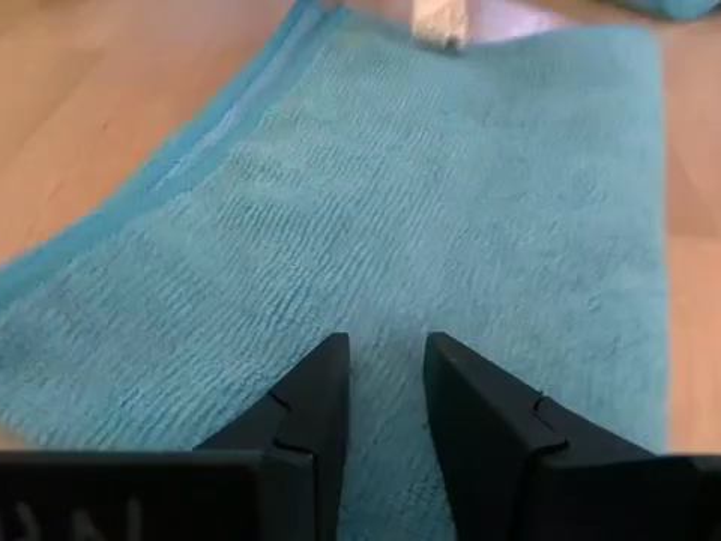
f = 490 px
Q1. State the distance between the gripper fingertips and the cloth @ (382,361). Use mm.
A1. 5 mm.

